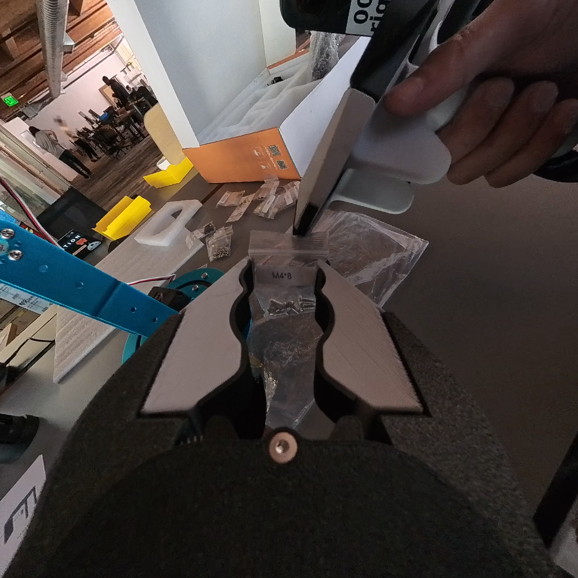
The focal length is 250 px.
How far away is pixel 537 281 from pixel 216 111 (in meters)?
0.63

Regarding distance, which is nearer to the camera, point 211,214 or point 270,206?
point 270,206

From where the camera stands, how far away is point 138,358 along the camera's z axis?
7.6 centimetres

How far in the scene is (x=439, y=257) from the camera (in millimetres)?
231

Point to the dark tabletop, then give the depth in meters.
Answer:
(490,310), 0.190 meters

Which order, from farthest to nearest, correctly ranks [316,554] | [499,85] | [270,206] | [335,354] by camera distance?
1. [270,206]
2. [499,85]
3. [335,354]
4. [316,554]

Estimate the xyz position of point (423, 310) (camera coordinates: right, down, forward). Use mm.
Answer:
(112, 17, 211)

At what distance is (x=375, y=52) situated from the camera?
104 millimetres

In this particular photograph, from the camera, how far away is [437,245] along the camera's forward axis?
0.783ft

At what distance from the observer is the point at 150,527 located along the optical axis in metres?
0.04

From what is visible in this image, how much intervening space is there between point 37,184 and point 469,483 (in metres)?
6.37

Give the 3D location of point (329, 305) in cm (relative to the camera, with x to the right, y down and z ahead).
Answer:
(1.6, 0.6, 10.0)

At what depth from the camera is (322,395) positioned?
7.5 centimetres

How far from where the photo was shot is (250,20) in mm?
517

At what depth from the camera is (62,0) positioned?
3596mm

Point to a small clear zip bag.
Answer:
(287,310)

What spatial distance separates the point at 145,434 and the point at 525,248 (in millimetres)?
275

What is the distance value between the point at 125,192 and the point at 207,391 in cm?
590.1

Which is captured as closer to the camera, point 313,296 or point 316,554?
point 316,554
